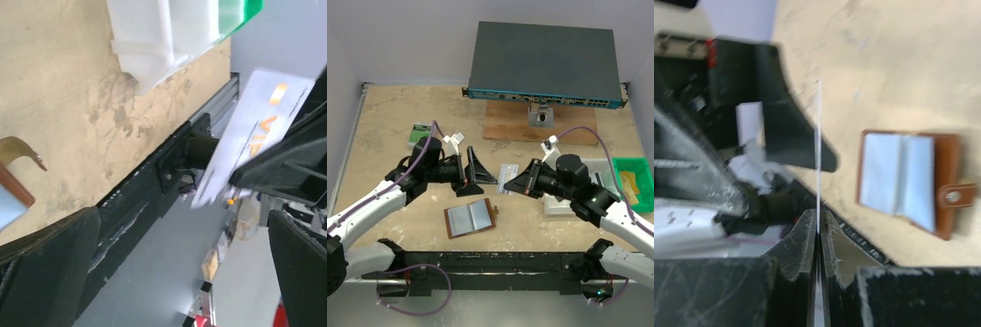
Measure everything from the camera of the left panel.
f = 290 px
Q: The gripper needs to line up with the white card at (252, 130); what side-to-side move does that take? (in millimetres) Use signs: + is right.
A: +38
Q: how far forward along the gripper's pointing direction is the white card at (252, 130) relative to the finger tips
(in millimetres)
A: 40
